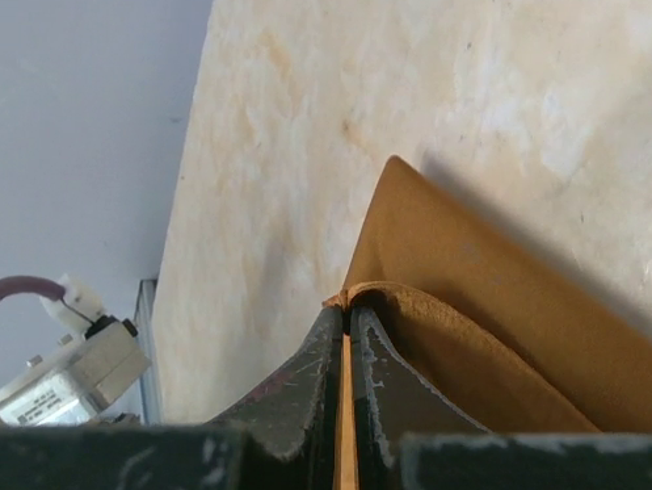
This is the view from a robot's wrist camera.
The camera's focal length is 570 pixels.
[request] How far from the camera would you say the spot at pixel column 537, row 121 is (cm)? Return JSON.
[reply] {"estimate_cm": 12.6}
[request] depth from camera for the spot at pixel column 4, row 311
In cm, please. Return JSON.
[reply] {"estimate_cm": 62.4}
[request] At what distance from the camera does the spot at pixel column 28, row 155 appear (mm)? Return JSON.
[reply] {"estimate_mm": 502}
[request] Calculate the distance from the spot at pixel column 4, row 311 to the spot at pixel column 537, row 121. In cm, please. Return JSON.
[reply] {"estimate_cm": 64.0}
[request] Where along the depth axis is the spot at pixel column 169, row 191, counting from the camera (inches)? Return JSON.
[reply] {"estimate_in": 22.5}
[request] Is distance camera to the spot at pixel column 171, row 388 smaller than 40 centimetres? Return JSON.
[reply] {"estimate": false}
